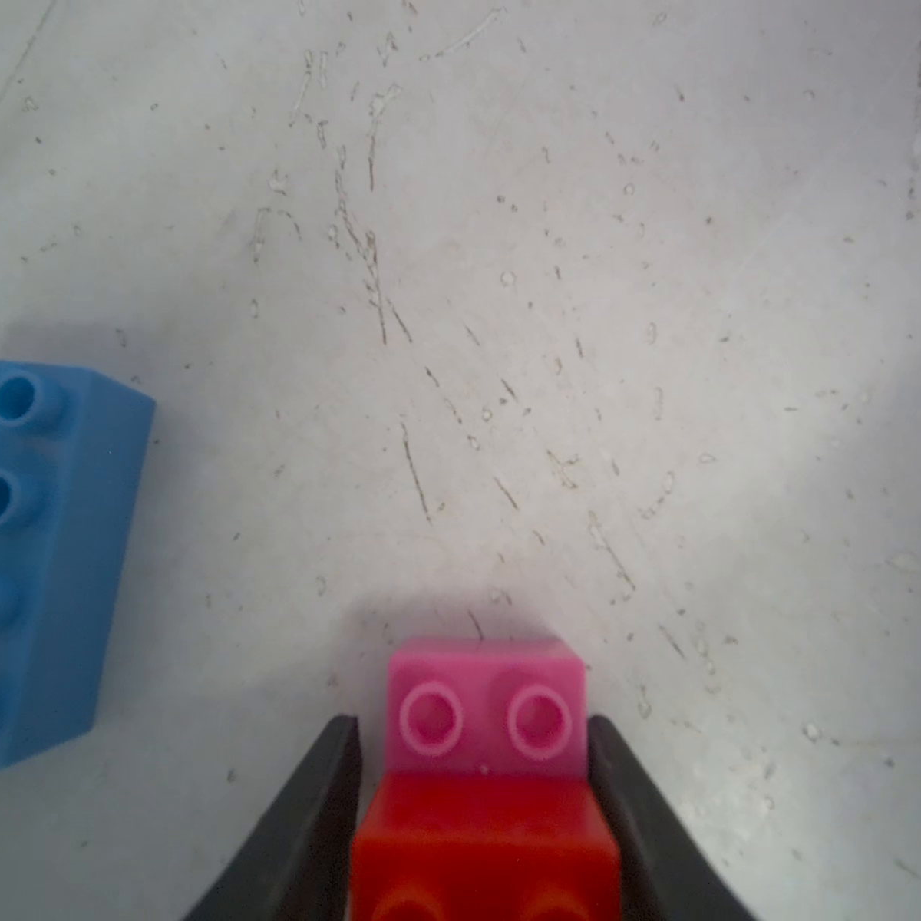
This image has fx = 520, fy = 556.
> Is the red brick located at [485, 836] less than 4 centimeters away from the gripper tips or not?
Yes
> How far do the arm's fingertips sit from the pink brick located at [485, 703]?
The pink brick located at [485, 703] is 1.6 centimeters away.
